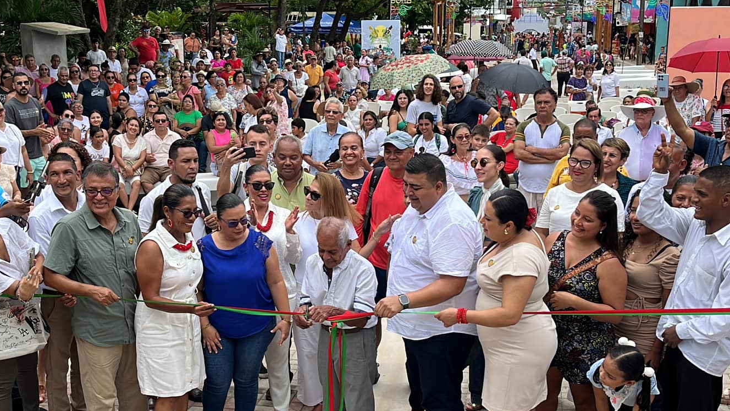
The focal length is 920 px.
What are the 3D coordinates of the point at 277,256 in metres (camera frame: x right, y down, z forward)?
(-0.54, 0.31, 5.65)

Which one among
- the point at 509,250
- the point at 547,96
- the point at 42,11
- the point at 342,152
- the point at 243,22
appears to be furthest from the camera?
the point at 243,22

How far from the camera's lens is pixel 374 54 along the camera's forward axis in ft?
97.5

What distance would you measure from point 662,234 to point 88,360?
3.30 metres

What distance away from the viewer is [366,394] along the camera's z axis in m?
5.15

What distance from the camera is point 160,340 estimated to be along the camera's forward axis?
16.8ft

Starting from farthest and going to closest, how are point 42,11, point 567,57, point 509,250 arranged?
point 567,57
point 42,11
point 509,250

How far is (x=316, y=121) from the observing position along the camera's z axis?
56.8 feet

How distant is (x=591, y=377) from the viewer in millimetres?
4685

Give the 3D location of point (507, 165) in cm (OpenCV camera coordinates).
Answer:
(140, -39, 917)

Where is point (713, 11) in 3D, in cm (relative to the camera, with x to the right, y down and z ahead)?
(641, -356, 1740)

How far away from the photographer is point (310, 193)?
5.86m

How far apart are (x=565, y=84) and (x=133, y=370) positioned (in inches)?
954

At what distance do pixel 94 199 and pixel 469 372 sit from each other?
9.26 feet

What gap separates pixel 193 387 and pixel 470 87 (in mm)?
14899

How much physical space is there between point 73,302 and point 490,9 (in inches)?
2806

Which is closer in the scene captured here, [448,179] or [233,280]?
[233,280]

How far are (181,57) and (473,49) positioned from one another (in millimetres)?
8234

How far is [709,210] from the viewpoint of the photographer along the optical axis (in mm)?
4649

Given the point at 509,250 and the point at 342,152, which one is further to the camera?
the point at 342,152

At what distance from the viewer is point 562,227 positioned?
603cm

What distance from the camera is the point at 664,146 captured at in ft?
18.2

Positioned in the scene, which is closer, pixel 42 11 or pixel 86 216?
pixel 86 216
